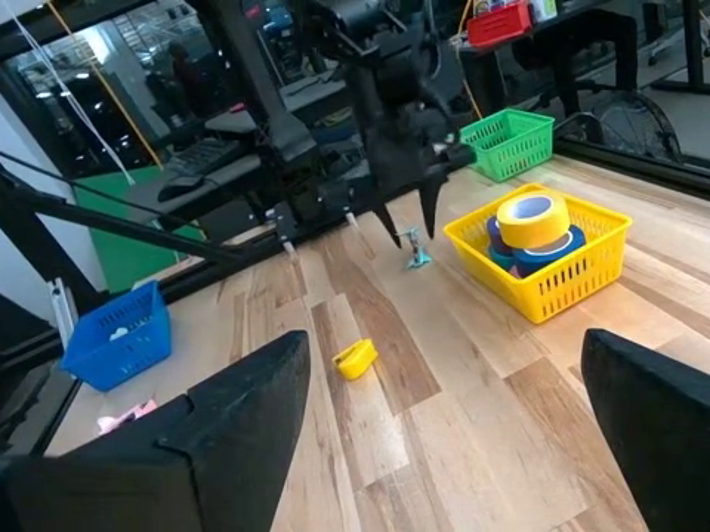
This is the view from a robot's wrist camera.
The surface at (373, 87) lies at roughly 49.1cm from the camera.
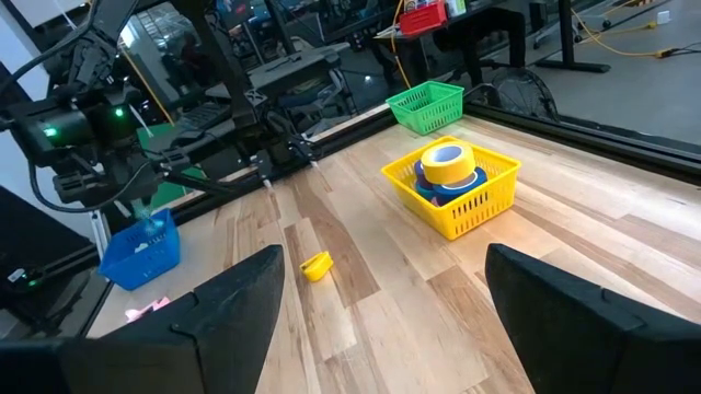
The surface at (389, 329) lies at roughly 33.0cm from the camera.
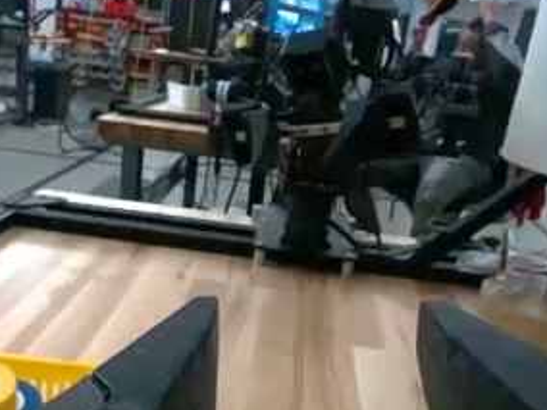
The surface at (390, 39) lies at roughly 61.2cm from the camera.
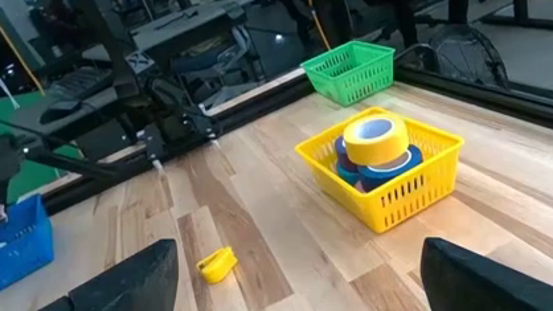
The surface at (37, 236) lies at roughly 56.8cm from the camera.
